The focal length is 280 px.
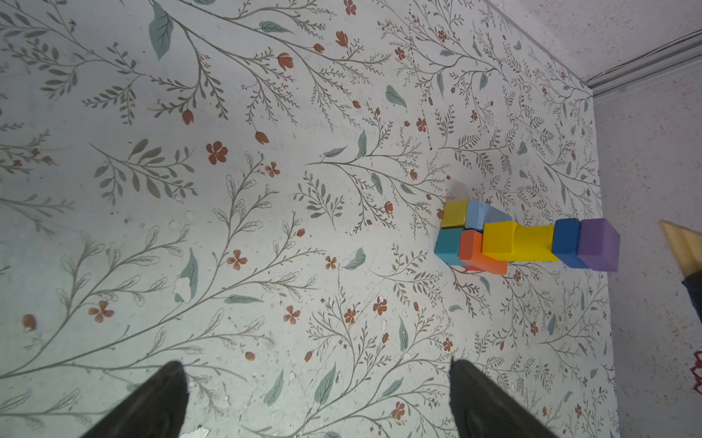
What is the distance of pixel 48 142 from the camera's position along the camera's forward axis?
152mm

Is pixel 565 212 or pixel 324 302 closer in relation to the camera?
pixel 324 302

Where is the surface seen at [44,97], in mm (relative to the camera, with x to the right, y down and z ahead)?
(-191, -71, 153)

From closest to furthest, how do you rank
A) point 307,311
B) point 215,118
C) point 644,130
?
1. point 215,118
2. point 307,311
3. point 644,130

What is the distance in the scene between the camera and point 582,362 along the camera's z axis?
1.616 feet

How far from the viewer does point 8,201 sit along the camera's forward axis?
0.458 ft

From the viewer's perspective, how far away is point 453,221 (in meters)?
0.329

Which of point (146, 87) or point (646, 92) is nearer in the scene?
point (146, 87)

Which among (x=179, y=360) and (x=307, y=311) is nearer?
(x=179, y=360)

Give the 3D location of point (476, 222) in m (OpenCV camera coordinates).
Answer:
(0.128, 0.003, 0.306)

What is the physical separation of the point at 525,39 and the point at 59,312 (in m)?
0.681

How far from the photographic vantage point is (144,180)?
17.9 centimetres

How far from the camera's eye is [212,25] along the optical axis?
215 millimetres

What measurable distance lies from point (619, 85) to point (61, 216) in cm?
93.5

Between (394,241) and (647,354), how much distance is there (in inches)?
23.49

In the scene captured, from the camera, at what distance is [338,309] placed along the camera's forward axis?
0.831 ft

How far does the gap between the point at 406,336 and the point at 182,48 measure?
1.031ft

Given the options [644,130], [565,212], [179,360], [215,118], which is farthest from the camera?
[644,130]

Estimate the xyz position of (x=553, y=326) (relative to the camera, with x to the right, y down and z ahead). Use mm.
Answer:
(300, 151, 456)

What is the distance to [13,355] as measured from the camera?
135 mm

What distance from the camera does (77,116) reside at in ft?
0.529

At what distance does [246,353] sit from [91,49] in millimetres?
226

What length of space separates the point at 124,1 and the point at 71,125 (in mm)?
95
